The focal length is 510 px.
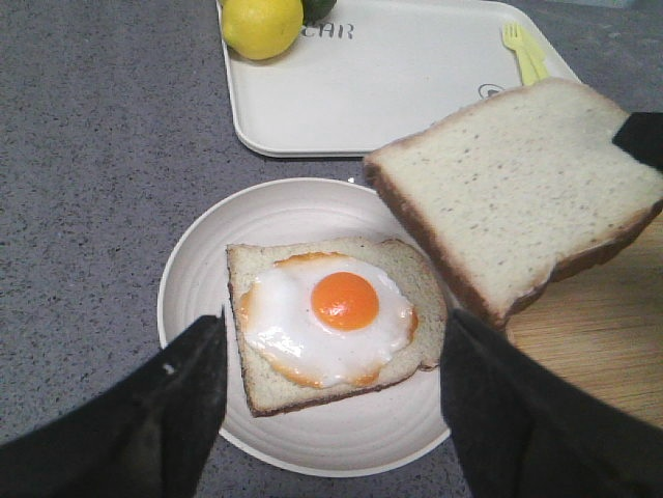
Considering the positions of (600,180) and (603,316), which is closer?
(600,180)

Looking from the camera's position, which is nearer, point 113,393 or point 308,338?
point 113,393

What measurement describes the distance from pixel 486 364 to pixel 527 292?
14.2cm

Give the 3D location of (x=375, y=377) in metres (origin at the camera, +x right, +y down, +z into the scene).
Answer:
(0.024, 0.086, 0.288)

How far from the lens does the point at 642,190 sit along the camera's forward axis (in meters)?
0.25

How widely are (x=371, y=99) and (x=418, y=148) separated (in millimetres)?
234

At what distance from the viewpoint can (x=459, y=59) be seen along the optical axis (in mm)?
557

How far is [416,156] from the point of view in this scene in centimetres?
26.0

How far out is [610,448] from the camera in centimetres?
6.6

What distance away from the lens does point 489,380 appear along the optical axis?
91 millimetres

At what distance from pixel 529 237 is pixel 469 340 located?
0.497 feet

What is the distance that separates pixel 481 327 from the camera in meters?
0.10

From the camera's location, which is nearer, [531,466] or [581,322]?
[531,466]

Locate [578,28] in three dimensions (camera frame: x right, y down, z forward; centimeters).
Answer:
(32.2, -25.8, 67.0)

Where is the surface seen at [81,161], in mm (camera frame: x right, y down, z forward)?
(-182, -47, 372)

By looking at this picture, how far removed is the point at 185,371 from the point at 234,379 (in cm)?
20.9

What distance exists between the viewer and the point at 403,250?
0.35 meters

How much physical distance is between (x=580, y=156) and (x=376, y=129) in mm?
221

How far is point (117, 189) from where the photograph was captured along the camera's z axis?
362 mm

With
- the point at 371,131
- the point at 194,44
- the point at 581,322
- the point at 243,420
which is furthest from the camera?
the point at 194,44

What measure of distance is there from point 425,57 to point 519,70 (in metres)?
0.11

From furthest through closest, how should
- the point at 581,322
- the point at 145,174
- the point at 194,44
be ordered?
the point at 194,44 > the point at 145,174 > the point at 581,322

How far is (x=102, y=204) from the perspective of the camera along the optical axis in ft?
1.15
